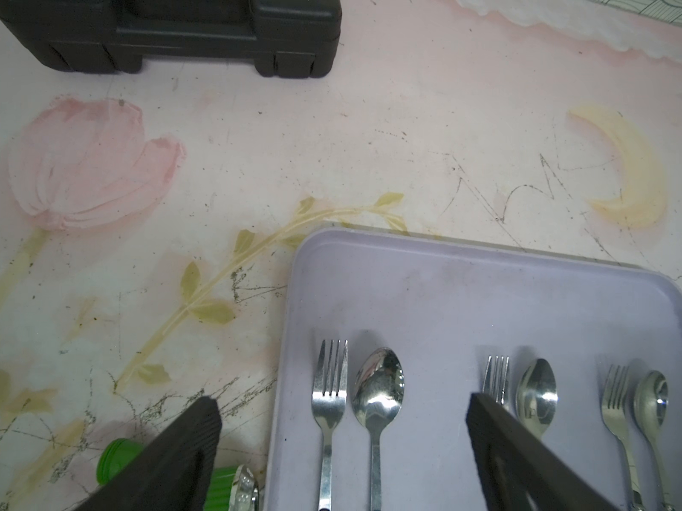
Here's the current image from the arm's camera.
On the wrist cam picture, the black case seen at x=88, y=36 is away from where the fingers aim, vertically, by 123 mm up.
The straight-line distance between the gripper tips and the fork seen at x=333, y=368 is 112 mm.
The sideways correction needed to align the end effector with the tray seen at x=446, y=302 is 85 mm to the right.
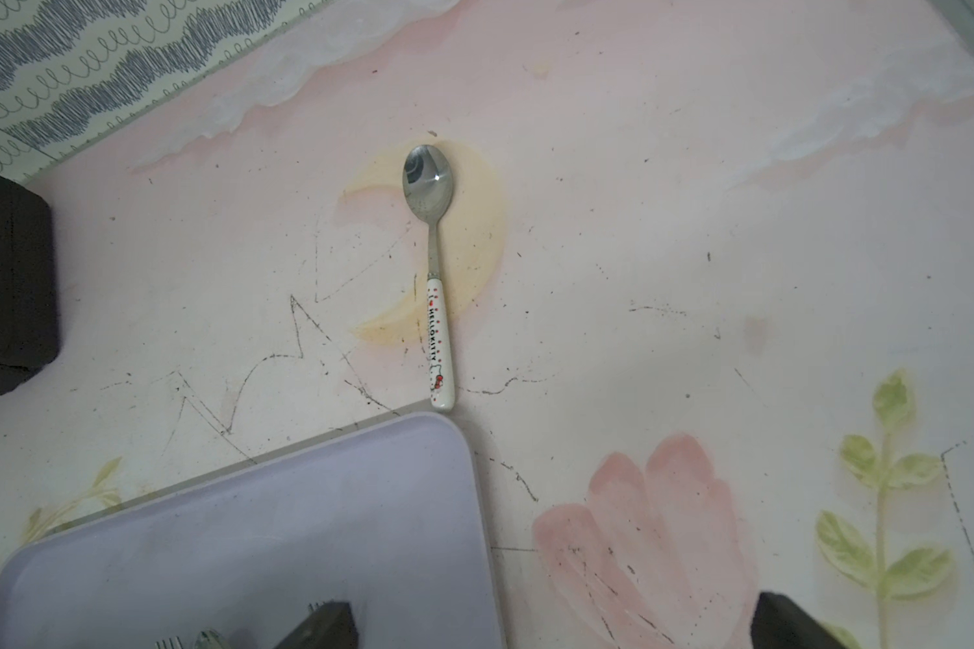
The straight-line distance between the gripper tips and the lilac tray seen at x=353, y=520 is 208 mm.
